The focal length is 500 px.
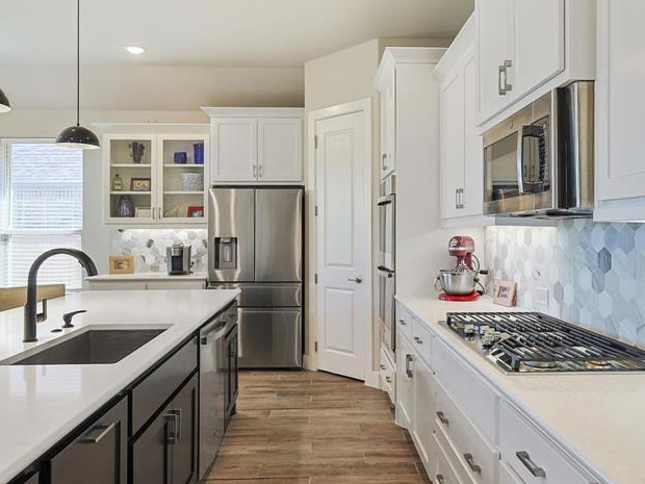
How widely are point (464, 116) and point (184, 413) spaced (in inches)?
82.6

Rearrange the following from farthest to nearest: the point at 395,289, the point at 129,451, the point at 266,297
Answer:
1. the point at 266,297
2. the point at 395,289
3. the point at 129,451

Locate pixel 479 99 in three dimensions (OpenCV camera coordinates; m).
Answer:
(0.68, -0.62, 2.11)

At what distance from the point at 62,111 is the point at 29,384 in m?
5.24

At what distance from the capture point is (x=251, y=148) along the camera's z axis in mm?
5081

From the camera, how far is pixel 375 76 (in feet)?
13.8

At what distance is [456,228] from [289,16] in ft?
6.93

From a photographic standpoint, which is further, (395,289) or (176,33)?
(176,33)

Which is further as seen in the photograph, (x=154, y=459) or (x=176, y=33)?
(x=176, y=33)

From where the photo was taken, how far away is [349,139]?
446 centimetres

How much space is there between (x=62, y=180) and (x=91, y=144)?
108 inches

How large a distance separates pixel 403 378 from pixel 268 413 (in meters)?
1.10

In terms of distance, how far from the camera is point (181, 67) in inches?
205

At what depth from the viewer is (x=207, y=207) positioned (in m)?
5.02

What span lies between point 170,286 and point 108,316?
2.64 m

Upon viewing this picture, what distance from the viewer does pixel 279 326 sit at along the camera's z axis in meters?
4.90

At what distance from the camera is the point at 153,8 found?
12.6ft

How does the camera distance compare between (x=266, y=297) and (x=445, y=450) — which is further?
(x=266, y=297)

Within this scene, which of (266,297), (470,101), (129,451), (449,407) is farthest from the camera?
(266,297)

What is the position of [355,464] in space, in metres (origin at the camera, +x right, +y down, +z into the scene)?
(0.19, 1.25, 2.87)

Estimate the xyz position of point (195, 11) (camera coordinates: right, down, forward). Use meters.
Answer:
(-0.98, -1.79, 3.86)

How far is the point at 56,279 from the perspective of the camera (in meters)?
5.86

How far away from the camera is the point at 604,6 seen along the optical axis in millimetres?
1265
